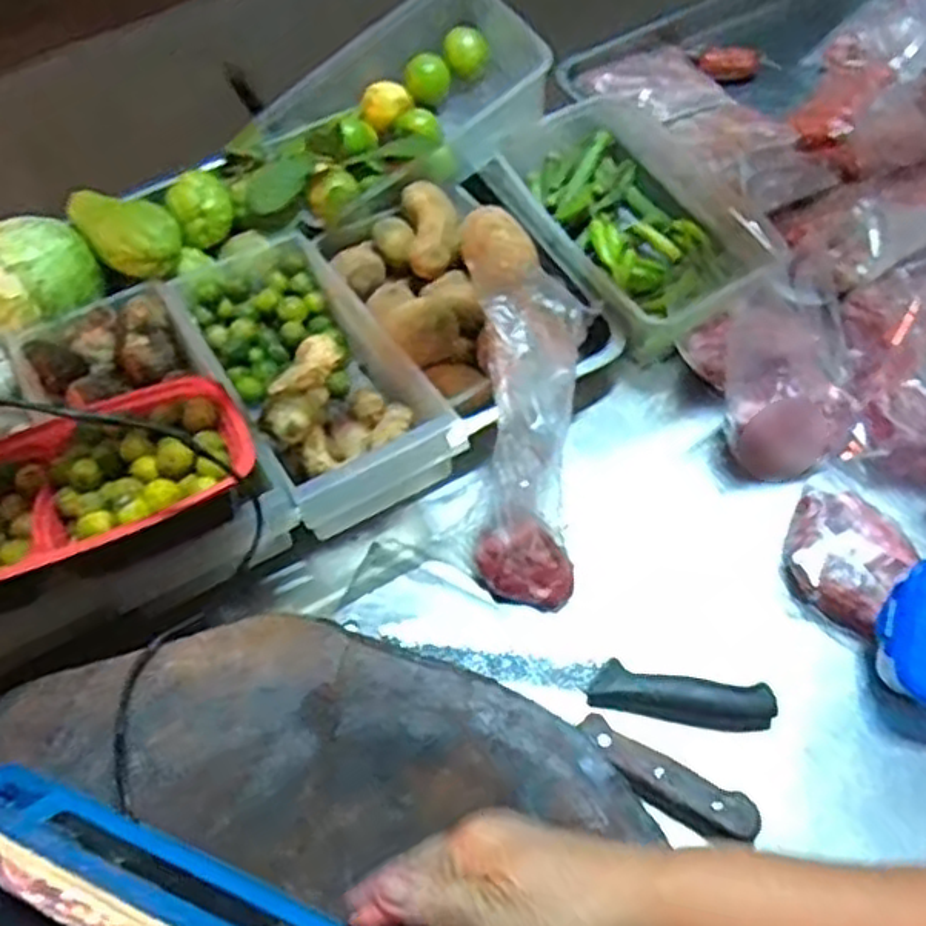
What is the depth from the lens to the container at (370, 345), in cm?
71.9
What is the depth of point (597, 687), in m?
0.63
